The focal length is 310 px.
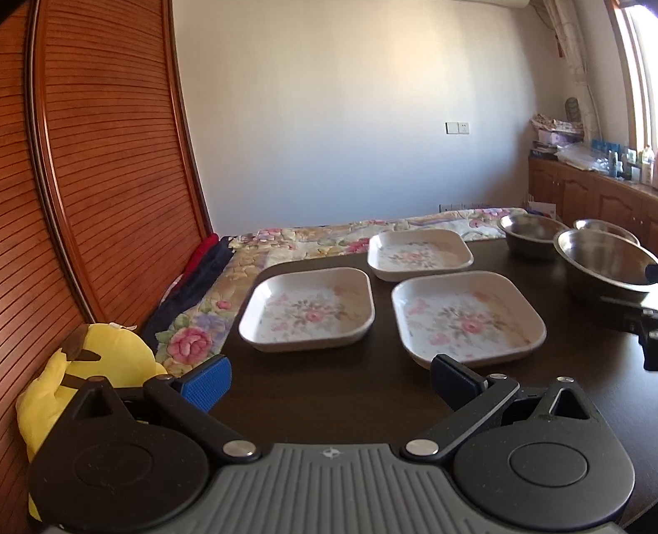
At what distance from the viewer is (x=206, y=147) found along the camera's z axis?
1.970 meters

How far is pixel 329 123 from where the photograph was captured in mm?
1883

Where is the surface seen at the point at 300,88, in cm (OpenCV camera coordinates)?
(-18.8, -117.1, 178.8)

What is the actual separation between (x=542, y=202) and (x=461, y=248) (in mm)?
1899

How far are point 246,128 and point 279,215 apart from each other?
67.0 centimetres

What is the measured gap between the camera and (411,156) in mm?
1937

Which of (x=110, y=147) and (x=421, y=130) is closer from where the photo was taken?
(x=110, y=147)

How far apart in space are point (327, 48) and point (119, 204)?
1.661 m

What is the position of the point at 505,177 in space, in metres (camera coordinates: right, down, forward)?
(1.263, -0.669, 1.915)

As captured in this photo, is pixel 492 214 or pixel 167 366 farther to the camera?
pixel 492 214

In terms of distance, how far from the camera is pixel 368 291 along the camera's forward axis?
356 millimetres

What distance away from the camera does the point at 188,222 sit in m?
1.113

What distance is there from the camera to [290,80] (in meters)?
1.762

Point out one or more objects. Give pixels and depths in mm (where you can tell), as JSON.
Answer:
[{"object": "wooden slatted door", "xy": [100, 164], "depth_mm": 637}, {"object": "yellow plush toy", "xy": [80, 380]}, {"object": "floral cloth", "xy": [312, 243], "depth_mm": 1290}]

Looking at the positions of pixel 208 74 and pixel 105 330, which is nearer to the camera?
pixel 105 330

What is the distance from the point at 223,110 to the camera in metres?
1.857

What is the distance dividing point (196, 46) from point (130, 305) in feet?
6.389

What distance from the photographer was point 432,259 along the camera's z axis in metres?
0.442
